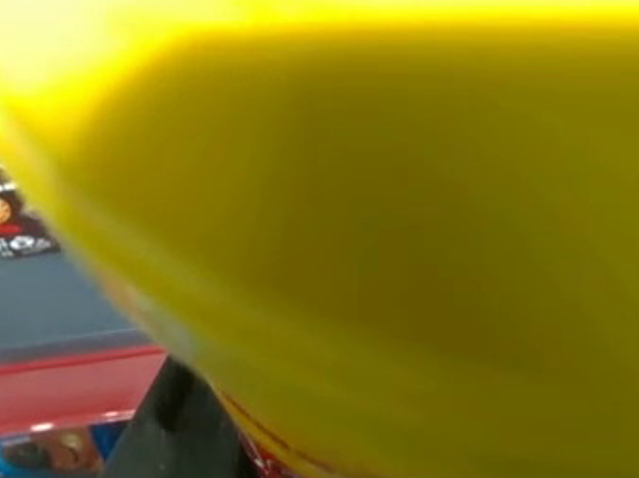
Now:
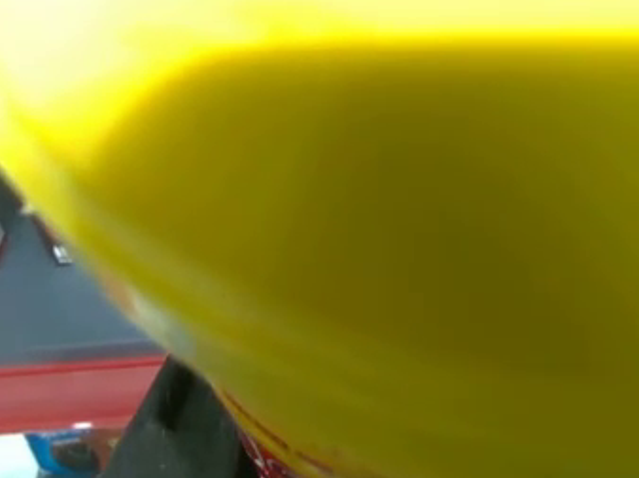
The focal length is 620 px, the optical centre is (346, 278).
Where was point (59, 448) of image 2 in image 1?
[9, 449]
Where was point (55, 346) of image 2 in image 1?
out of view
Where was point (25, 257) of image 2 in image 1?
out of view
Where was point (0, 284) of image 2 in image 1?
out of view
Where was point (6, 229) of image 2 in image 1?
out of view
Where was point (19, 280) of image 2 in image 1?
out of view
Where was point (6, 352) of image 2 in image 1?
out of view
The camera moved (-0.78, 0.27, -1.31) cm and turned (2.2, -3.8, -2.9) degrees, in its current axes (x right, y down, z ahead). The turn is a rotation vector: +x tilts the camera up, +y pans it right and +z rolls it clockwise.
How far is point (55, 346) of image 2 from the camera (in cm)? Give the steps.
Same point in image 1: out of view, so can't triangulate
Estimated depth ≈ 34.7 cm
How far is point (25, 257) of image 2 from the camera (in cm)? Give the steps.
Same point in image 1: out of view, so can't triangulate
Estimated depth ≈ 39.6 cm
